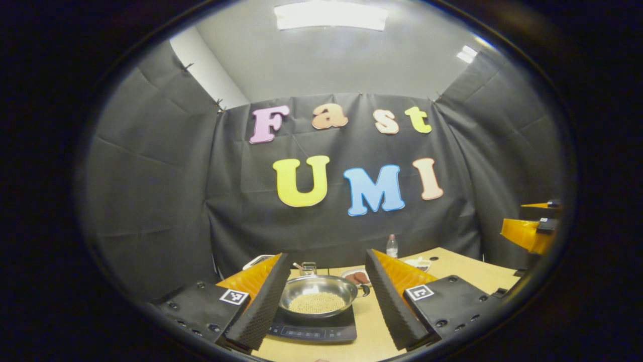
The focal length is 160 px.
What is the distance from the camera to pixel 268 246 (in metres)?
0.90

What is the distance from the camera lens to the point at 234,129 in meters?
1.05

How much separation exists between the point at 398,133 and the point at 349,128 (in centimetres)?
38.8

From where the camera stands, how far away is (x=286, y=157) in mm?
1006

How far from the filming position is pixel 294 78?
72.14 inches

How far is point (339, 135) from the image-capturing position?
1047 mm

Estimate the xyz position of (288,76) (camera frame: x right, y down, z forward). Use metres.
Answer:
(-0.474, -1.772, 1.773)

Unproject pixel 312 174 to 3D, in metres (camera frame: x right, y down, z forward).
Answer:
(-0.058, -0.071, 0.994)

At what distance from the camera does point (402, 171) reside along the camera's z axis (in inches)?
38.85

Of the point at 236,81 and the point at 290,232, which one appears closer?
the point at 290,232

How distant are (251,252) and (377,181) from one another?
0.96 meters

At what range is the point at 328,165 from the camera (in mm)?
1004

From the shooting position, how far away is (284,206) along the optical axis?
37.24 inches

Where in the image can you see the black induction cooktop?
(314,330)

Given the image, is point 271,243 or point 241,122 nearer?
point 271,243

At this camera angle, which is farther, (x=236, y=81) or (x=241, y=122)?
(x=236, y=81)

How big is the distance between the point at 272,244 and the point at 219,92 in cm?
197.7

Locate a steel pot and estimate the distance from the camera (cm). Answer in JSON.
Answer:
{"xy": [317, 296], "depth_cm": 48.2}

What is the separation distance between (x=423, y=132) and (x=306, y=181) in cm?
102.7
